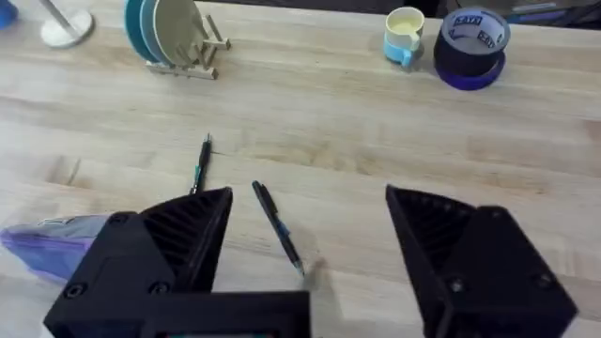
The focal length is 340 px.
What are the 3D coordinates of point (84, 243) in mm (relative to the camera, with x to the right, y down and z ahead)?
(-247, 89, 384)

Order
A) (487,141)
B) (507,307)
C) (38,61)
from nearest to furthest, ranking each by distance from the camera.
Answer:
(507,307), (487,141), (38,61)

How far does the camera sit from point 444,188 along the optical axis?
0.47 metres

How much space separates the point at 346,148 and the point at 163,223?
0.38 meters

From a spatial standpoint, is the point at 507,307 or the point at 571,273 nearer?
the point at 507,307

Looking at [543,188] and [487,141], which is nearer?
[543,188]

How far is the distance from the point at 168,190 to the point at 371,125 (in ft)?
1.04

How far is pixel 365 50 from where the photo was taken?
0.58 metres

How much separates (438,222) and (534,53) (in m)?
0.55

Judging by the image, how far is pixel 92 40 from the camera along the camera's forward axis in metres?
0.65

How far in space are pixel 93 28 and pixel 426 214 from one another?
75.1 cm

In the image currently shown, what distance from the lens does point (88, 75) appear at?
61.6 cm

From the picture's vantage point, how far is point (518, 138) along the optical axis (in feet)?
1.60

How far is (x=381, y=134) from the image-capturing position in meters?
0.51

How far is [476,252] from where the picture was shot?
120 millimetres

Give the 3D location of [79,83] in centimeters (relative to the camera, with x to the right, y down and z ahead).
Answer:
(-40.0, -14.4, 61.0)

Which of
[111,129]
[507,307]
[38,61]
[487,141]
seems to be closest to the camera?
[507,307]

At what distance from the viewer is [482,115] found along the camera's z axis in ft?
1.67

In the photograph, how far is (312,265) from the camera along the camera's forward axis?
440 mm

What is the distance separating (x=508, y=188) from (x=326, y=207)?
0.24m

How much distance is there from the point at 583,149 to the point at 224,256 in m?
0.51

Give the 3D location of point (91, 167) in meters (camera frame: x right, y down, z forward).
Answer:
(-0.331, 0.006, 0.533)

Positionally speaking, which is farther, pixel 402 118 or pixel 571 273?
pixel 402 118
